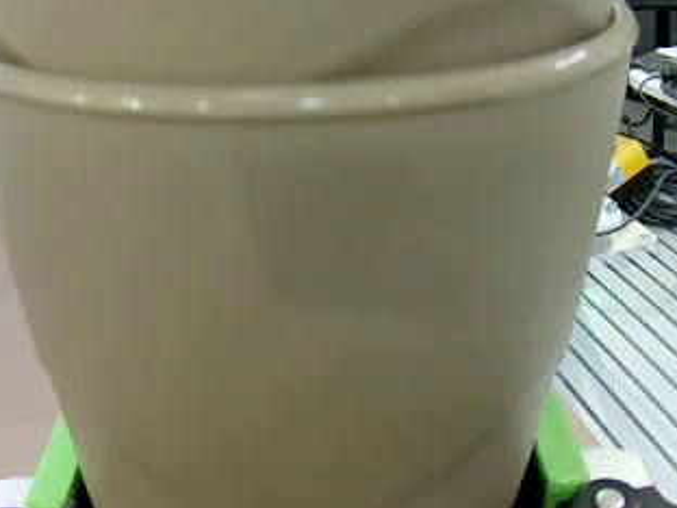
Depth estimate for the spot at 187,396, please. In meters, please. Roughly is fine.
0.08 m
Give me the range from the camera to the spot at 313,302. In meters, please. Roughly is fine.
0.07 m
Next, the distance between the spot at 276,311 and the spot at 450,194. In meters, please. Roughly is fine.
0.02 m
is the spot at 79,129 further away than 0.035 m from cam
yes
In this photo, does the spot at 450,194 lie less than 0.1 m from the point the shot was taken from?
yes
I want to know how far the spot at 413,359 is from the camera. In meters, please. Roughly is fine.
0.07 m
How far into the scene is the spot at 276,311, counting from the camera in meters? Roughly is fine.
0.07 m
